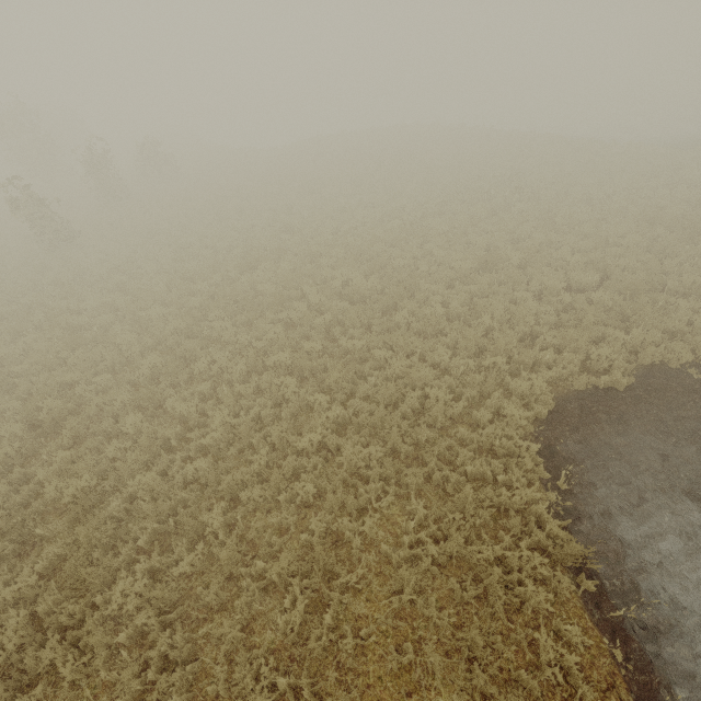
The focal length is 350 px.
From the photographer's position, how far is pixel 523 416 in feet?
23.9

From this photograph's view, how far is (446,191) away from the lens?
18.8 meters

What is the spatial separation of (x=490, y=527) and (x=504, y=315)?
598 centimetres

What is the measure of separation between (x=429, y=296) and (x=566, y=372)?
4731mm

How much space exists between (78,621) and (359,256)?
12.8m

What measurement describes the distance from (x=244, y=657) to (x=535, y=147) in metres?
29.1

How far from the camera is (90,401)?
9.30 meters

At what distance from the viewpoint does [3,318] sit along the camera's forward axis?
13.3 m

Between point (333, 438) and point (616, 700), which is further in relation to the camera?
point (333, 438)

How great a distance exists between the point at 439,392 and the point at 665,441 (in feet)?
14.7

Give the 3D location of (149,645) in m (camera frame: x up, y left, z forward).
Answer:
(-4.42, 3.01, 5.25)

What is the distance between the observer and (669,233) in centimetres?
1357

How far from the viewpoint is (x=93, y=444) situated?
812 cm

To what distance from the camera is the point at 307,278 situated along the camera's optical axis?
511 inches

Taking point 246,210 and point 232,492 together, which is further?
point 246,210

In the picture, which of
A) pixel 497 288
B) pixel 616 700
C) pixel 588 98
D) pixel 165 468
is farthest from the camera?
pixel 588 98

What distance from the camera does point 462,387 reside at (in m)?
8.58

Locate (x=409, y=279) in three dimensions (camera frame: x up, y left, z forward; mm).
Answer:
(2326, -1929, 11539)

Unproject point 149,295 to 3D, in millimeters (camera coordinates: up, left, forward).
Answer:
(2056, 7473, 13031)

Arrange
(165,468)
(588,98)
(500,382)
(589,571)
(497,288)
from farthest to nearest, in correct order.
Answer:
(588,98)
(497,288)
(500,382)
(165,468)
(589,571)

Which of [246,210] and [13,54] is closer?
[246,210]

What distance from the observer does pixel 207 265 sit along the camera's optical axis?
14.8 m
